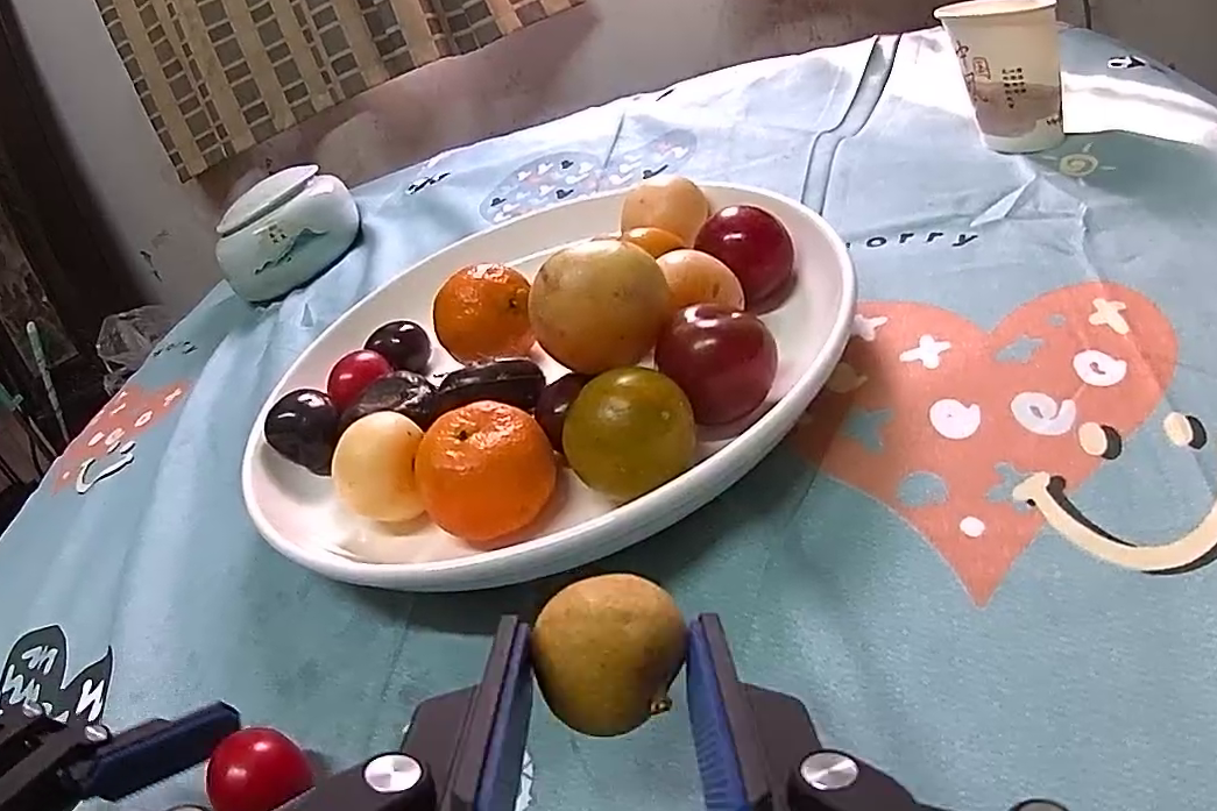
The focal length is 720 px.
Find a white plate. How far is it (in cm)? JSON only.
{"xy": [296, 507], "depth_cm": 25.9}
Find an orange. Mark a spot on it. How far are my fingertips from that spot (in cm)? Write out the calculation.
Where the fingertips would meet: pixel (620, 654), depth ≈ 12.9 cm
Orange: pixel (483, 460), depth ≈ 21.3 cm
Ahead = object depth − fingertip depth = 21.3 − 12.9 = 8.4 cm
Right of the fingertips ≈ -4.0 cm
Down from the fingertips ≈ -3.5 cm
Distance = √(ahead² + right² + down²) = √(8.4² + (-4.0)² + (-3.5)²) = 9.9 cm
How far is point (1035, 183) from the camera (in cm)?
28.7
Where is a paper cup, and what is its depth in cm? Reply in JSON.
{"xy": [1007, 40], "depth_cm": 28.4}
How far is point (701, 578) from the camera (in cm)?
19.8
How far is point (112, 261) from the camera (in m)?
1.39
